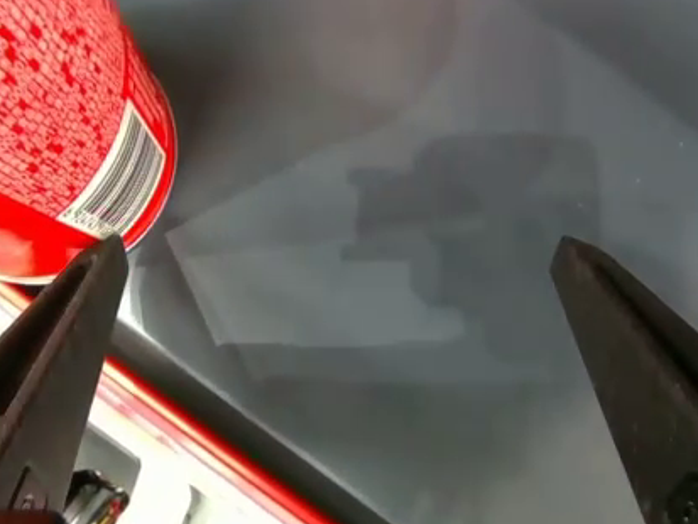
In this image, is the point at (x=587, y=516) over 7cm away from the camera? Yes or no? Yes
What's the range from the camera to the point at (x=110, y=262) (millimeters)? 115mm
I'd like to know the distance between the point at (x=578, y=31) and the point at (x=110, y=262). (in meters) 0.139m
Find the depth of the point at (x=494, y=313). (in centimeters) 14.9cm
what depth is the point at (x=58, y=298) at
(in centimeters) 9.6cm
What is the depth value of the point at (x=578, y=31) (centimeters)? 16.2cm
